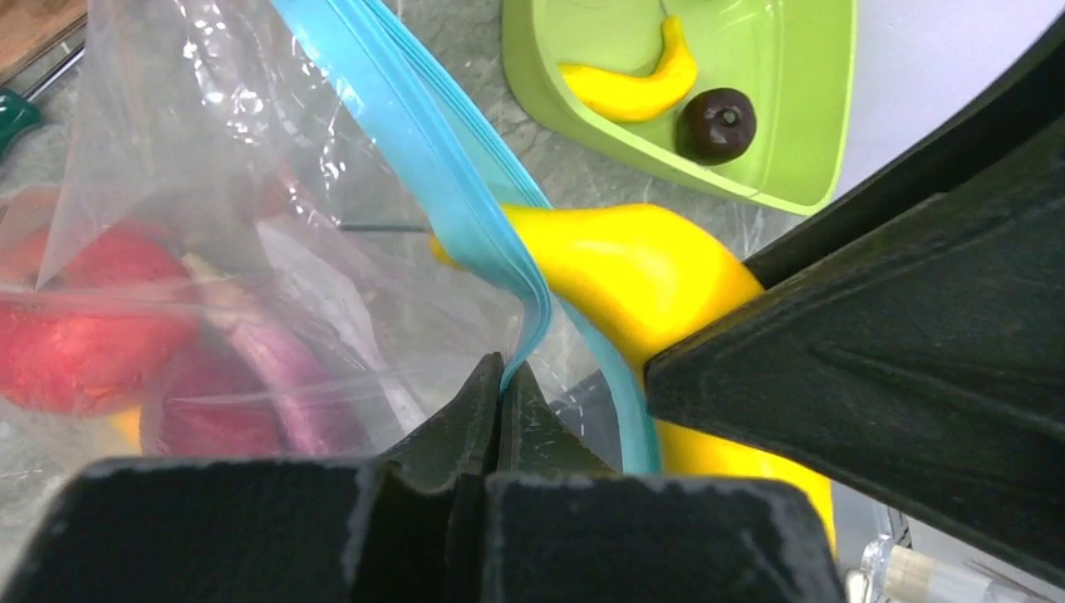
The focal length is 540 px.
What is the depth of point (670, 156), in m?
0.369
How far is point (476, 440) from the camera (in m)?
0.088
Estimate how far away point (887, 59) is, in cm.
52.6
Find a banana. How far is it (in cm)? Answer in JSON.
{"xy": [631, 99], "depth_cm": 41.0}
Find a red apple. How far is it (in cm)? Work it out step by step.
Position in the image: (87, 352)
Edge pixels: (56, 276), (139, 401)
Size in the image = √((139 − 56)² + (401 − 276)²) = 150 px
Real size ≈ 6.9 cm
Distance from the camera = focal length × real size ÷ size in the image = 540 × 6.9 ÷ 150 = 24.8 cm
